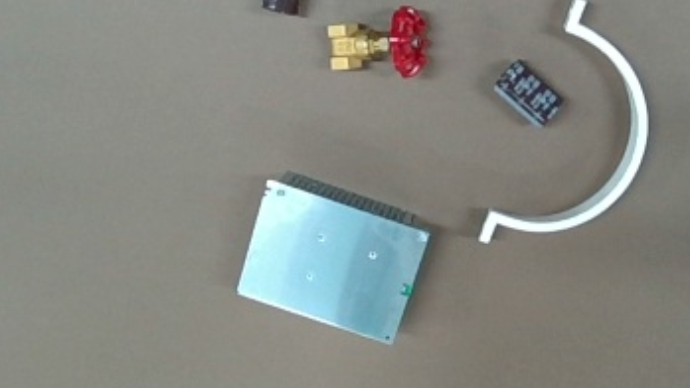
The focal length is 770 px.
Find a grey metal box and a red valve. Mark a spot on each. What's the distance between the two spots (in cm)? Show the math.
Grey metal box: at (333, 254), depth ≈ 59.0 cm
Red valve: at (408, 36), depth ≈ 55.0 cm
Offset across the image ≈ 17.2 cm
Depth offset = 59.0 - 55.0 = 4.0 cm
Straight-line distance = √(offset across the image² + depth offset²) = √(17.2² + 4.0²) = 17.7 cm
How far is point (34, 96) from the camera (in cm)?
62.1
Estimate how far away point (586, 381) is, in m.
0.639
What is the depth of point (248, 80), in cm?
60.7
